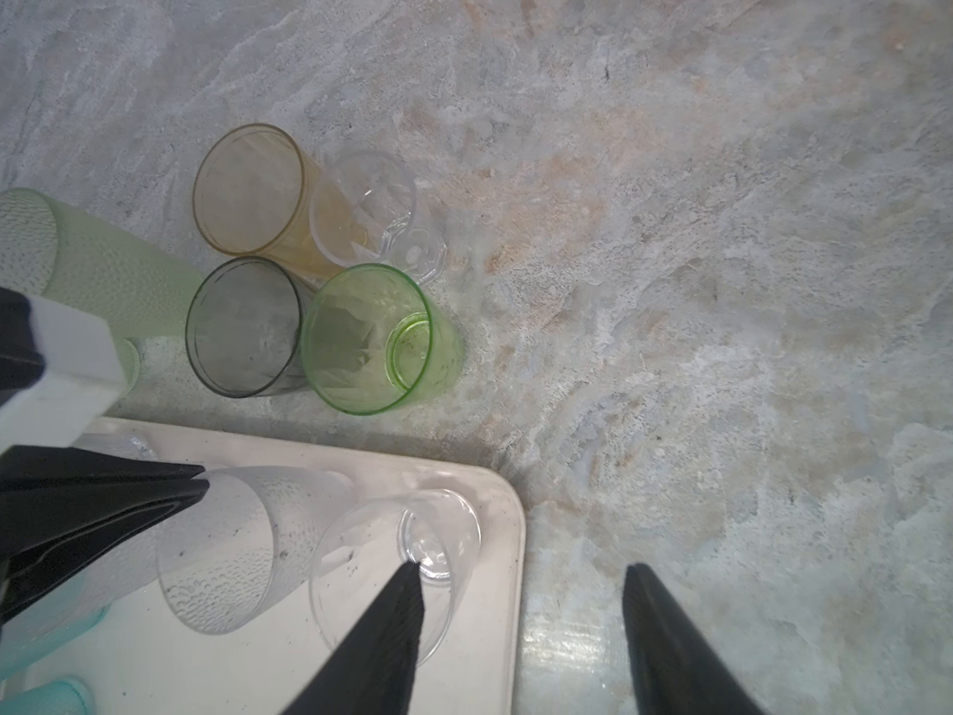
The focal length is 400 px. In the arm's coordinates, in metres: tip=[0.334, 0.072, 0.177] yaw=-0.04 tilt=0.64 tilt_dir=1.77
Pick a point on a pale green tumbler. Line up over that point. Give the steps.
Pale green tumbler: pixel (94, 260)
Spot straight below the gripper: (565, 483)
Error right in the picture ≈ -0.276 m
Error up in the picture ≈ 0.127 m
Picture right, in the arm's axes = (cos(yaw), sin(yaw)) = (cos(-0.04), sin(-0.04)) = (0.999, -0.040)
Picture up, in the arm's axes = (-sin(yaw), cos(yaw)) = (0.040, 0.999)
Move = error right · picture right + error up · picture up = -0.276 · (0.999, -0.040) + 0.127 · (0.040, 0.999) = (-0.271, 0.138) m
Goal = tip + move = (0.334, 0.072) + (-0.271, 0.138) = (0.063, 0.210) m
Length of the move = √((-0.271)² + 0.138²) = 0.304 m
Lined up already (within 0.02 m)? 0.304 ≥ 0.02, so no
